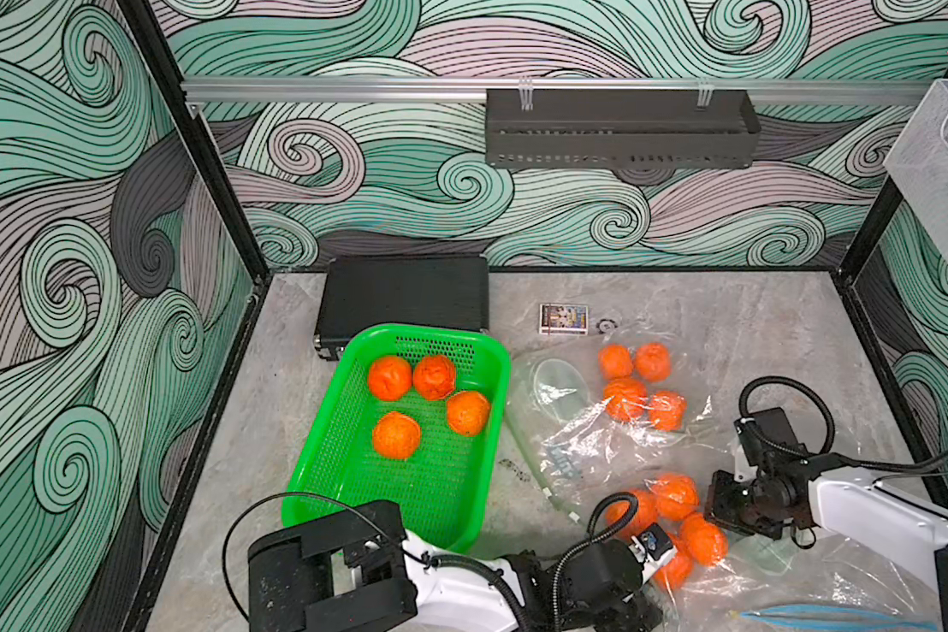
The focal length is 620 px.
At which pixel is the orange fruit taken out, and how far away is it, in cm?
(389, 377), 98.7 cm
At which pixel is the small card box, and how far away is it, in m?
(555, 319), 1.135 m
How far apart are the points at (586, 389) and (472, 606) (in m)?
0.552
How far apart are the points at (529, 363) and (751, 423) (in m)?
0.400
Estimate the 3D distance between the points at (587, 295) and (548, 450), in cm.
35.2
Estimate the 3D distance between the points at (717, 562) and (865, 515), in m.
0.284
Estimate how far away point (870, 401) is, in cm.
104.2
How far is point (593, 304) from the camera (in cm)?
118.1
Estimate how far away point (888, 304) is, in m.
1.156
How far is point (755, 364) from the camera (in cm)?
109.2
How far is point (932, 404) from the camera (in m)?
1.040
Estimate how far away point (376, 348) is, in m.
1.013
